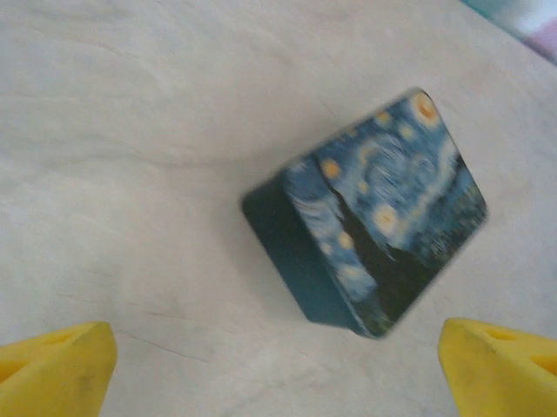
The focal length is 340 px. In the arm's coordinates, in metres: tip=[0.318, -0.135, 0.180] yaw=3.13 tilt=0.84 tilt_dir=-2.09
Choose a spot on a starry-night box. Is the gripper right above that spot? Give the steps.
Starry-night box: at (374, 217)
Going straight down, the gripper lands at: (161, 314)
Offset right in the picture ≈ 0.121 m
Offset up in the picture ≈ 0.062 m
Picture right, in the arm's axes = (cos(yaw), sin(yaw)) = (cos(3.13), sin(3.13)) = (-1.000, 0.012)
Picture up, in the arm's axes = (-sin(yaw), cos(yaw)) = (-0.012, -1.000)
Move = offset right × picture right + offset up × picture up = 0.121 × (-1.000, 0.012) + 0.062 × (-0.012, -1.000) = (-0.122, -0.061) m
New position = tip + move = (0.318, -0.135) + (-0.122, -0.061) = (0.196, -0.196) m
Distance to move = √((-0.122)² + (-0.061)²) = 0.136 m
Lined up (within 0.02 m)? 0.136 ≥ 0.02, so no
